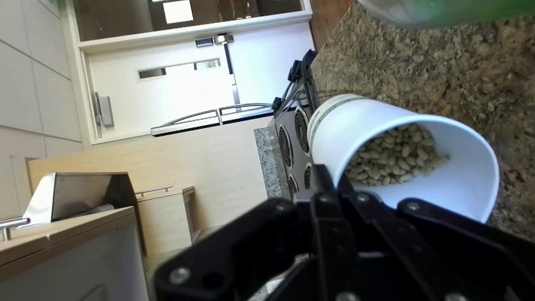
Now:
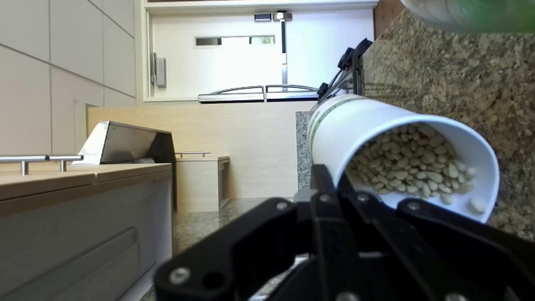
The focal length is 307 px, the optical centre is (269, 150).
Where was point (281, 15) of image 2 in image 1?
[222, 38]
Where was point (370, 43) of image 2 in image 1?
[315, 53]
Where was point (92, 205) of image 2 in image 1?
[48, 272]
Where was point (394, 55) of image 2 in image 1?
[341, 62]
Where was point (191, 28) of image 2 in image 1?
[132, 62]
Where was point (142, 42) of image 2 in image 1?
[81, 83]
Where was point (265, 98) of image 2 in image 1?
[220, 121]
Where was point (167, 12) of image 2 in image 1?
[103, 49]
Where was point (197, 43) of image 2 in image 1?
[141, 76]
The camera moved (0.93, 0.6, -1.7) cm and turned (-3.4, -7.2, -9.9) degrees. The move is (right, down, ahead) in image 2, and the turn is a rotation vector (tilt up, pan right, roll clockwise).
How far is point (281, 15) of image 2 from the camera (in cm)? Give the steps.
Same point in image 1: (222, 38)
Lens distortion: small
With the camera's turn undone = (222, 38) rotated by (3.4, 7.2, 9.9) degrees = (282, 15)
Parallax in x = 282 − 281 = 1 px, too small to triangulate
Estimated depth ≈ 269.6 cm
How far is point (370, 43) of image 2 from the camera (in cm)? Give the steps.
Same point in image 1: (315, 53)
Lens distortion: small
With the camera's turn undone = (315, 53) rotated by (3.4, 7.2, 9.9) degrees = (375, 43)
Parallax in x = 375 − 370 = 5 px, too small to triangulate
Estimated depth ≈ 89.0 cm
